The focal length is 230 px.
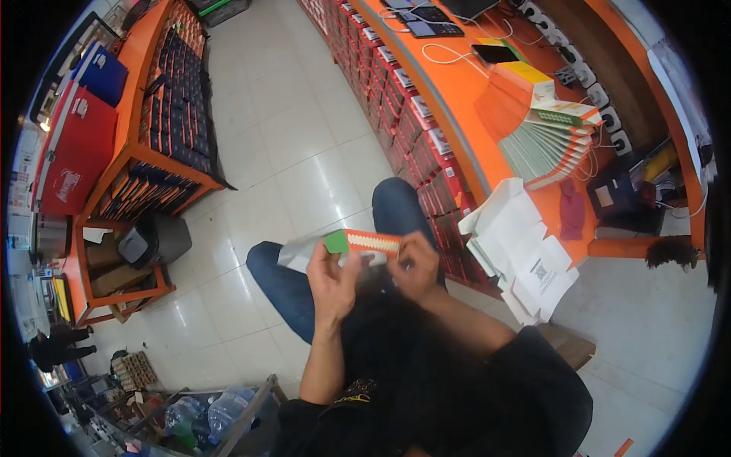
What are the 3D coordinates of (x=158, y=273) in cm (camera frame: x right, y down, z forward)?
(-137.4, 25.7, 107.4)

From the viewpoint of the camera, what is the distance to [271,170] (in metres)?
1.24

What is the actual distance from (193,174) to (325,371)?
1188 mm

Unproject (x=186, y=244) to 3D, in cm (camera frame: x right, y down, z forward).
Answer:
(-119.2, 6.5, 122.0)

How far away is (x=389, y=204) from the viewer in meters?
0.59

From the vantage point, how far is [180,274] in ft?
3.94

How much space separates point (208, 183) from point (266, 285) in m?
0.93

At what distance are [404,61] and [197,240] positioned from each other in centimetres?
148.1

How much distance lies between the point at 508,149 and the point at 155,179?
4.559ft

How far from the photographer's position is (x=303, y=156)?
1.25 m

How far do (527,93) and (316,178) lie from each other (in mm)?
1154

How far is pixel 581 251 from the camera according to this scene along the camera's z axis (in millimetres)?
525

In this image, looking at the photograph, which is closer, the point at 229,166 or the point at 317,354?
the point at 317,354

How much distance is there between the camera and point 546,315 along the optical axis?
1.267 ft

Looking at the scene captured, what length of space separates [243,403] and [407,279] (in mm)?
1227

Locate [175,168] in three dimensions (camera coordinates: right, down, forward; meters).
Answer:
(-0.929, -0.321, 0.823)

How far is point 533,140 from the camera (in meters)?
0.33

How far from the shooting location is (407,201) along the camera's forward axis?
60.2 centimetres

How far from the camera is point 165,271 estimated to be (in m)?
1.16
